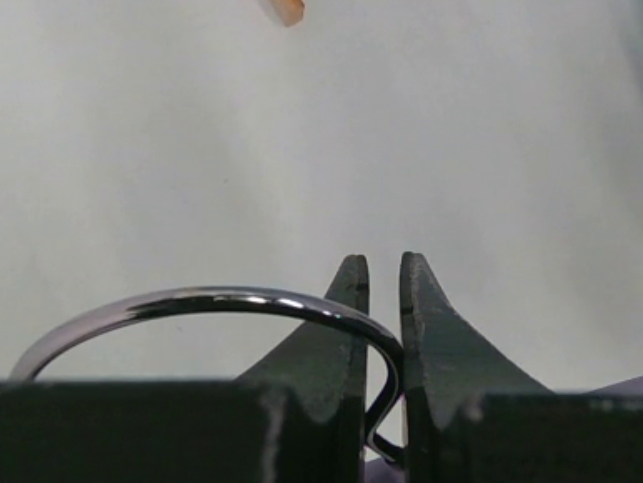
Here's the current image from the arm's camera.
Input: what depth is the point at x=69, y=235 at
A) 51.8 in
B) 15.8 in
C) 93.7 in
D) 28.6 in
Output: B)
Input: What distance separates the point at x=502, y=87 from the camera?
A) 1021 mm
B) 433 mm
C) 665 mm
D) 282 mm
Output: B)
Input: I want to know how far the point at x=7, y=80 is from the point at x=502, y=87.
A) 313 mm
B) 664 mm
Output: A)
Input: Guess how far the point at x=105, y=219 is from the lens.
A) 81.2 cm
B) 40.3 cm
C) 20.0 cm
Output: B)
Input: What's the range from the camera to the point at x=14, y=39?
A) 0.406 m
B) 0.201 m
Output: A)
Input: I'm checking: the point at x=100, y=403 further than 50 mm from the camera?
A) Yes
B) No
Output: B)
